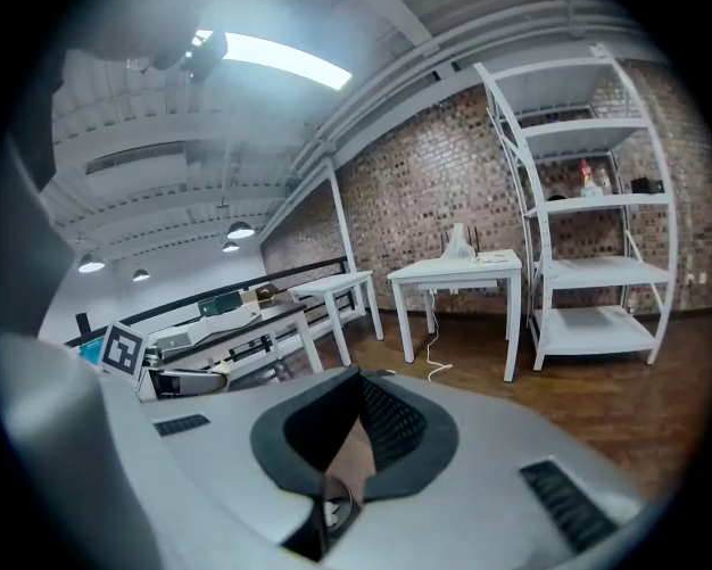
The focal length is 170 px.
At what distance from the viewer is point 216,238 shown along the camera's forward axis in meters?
4.531

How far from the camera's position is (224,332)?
25.74 inches

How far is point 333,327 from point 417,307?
45.80 inches

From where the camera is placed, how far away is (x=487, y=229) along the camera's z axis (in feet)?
4.222

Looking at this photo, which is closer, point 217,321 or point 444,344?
point 217,321

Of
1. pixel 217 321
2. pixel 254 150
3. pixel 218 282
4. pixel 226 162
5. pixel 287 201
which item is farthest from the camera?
pixel 218 282

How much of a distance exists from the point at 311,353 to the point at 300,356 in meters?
1.030

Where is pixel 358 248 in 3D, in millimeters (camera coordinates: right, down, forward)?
(42, -541, 2518)

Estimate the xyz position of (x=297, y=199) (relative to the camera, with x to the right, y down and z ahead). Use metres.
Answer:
(-1.270, -1.840, 3.402)

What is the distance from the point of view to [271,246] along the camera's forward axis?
5323mm

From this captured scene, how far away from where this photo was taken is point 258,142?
74.78 inches

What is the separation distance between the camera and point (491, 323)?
1407mm

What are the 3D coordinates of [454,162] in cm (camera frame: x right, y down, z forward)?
(92.8, -117.1, 129.0)

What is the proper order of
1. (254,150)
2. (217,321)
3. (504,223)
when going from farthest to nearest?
(254,150) > (504,223) > (217,321)

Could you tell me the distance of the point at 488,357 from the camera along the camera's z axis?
102.9cm

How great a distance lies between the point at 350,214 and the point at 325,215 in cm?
65.7

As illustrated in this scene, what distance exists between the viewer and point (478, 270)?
0.758 meters

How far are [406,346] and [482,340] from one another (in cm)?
69.4

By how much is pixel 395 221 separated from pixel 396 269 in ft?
1.942

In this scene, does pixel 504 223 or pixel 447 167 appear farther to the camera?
pixel 447 167

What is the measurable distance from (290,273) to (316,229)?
1.456 meters

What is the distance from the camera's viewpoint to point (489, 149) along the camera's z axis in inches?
40.49

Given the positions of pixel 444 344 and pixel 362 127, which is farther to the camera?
pixel 362 127
